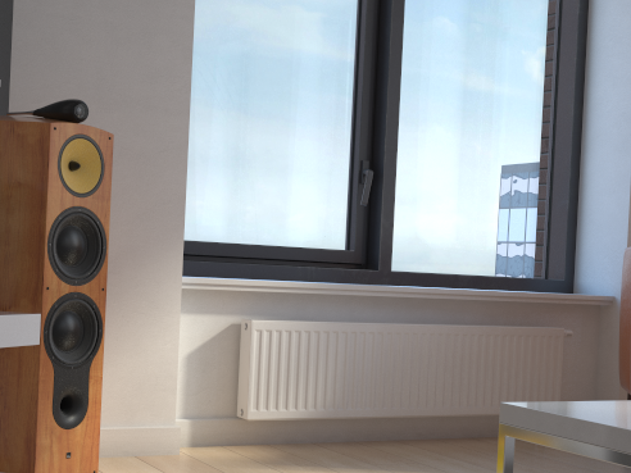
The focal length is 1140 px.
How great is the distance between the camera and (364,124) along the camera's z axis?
4.66 metres

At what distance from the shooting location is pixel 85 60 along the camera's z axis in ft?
12.3

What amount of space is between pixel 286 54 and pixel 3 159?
1.66m

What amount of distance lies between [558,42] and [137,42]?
2159 millimetres

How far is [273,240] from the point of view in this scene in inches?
179

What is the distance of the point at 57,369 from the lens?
10.3 ft

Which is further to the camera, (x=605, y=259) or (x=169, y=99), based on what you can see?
(x=605, y=259)

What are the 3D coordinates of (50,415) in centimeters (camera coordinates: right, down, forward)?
(-72, 49, 312)

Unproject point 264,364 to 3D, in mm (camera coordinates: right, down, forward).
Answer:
(-179, 458, 4056)

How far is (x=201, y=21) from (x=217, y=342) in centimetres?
124

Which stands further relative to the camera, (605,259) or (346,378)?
(605,259)

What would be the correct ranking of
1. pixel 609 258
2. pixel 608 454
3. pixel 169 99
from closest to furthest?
pixel 608 454 → pixel 169 99 → pixel 609 258

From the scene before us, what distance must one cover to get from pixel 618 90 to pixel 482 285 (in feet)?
3.36

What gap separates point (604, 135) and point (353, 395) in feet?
5.51

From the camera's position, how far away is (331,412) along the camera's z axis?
417 cm

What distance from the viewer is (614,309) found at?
478 centimetres

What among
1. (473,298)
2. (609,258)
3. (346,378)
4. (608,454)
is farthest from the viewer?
(609,258)

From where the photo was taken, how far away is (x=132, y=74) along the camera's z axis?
3813 millimetres

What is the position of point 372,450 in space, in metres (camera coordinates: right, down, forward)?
(0.21, 0.78, 4.11)

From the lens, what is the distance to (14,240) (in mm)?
3128

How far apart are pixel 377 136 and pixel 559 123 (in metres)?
0.96

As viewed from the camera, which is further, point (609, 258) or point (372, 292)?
point (609, 258)

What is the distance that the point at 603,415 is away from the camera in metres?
1.71
